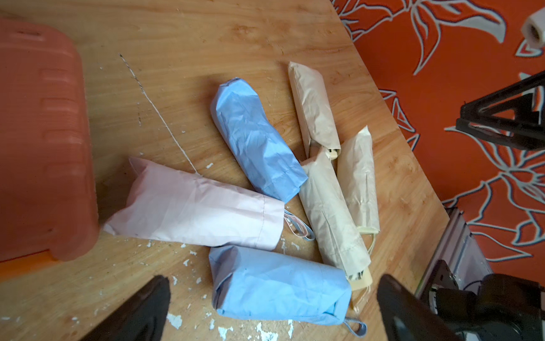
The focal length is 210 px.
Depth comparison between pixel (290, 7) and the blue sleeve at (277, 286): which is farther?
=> pixel (290, 7)
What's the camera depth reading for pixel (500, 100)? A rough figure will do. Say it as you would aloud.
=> two hundred forty-eight millimetres
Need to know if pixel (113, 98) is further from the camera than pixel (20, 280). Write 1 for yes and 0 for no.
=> 1
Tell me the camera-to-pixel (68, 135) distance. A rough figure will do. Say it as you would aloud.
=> one hundred seventy-one millimetres
